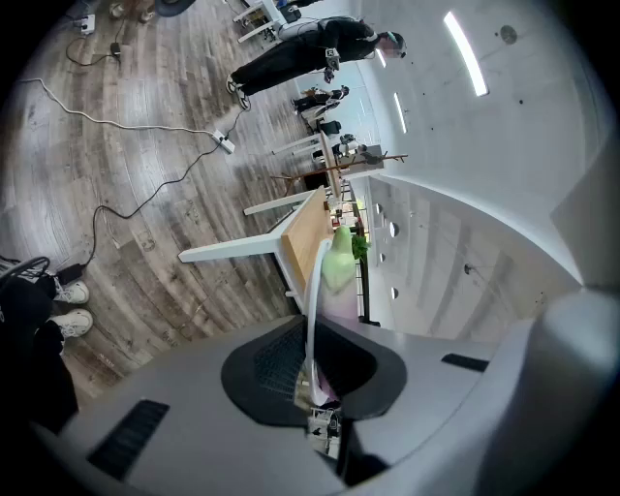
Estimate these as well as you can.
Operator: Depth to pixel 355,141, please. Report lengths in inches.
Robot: 138.8 inches
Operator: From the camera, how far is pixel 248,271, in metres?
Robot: 1.178 metres
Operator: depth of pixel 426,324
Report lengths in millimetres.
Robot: 4471 millimetres
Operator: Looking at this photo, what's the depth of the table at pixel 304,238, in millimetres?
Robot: 498 millimetres
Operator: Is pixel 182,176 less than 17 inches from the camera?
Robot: no
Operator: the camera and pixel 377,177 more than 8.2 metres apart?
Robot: no
